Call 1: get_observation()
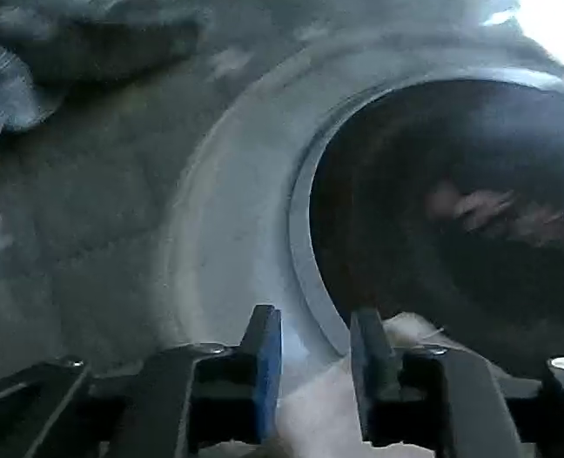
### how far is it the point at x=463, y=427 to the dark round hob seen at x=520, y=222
About 22.9cm.

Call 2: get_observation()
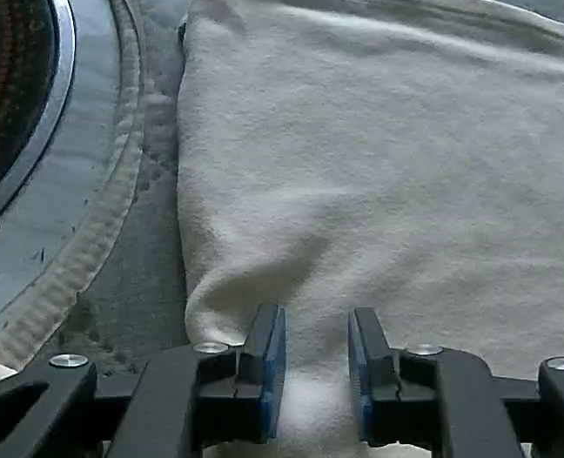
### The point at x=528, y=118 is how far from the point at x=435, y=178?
About 6.6cm.

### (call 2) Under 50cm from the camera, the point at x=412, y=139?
Yep.

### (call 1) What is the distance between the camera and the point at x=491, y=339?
About 24.9cm.

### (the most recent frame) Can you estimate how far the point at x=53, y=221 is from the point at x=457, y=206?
About 13.3cm.

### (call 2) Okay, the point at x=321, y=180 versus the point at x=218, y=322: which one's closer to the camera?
The point at x=218, y=322.

